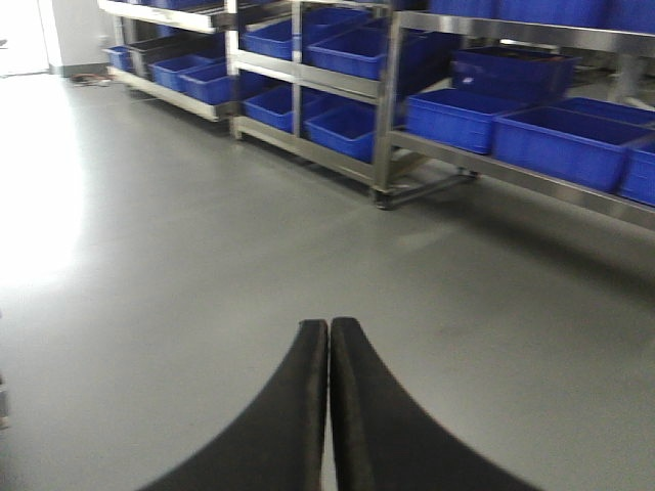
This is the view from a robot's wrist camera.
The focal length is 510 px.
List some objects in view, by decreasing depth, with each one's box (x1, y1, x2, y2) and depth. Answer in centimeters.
blue plastic bin: [150, 54, 212, 92]; 357.4 cm
blue plastic bin: [180, 62, 266, 105]; 322.7 cm
blue plastic bin: [243, 85, 329, 133]; 318.7 cm
blue plastic bin: [305, 102, 376, 163]; 293.6 cm
blue plastic bin: [244, 8, 368, 60]; 284.3 cm
metal shelving rack: [226, 0, 393, 186]; 277.2 cm
blue plastic bin: [453, 47, 579, 104]; 221.5 cm
blue plastic bin: [553, 97, 655, 127]; 217.0 cm
blue plastic bin: [406, 89, 521, 154]; 207.9 cm
metal shelving rack: [374, 11, 655, 230]; 204.1 cm
blue plastic bin: [493, 107, 655, 192]; 174.0 cm

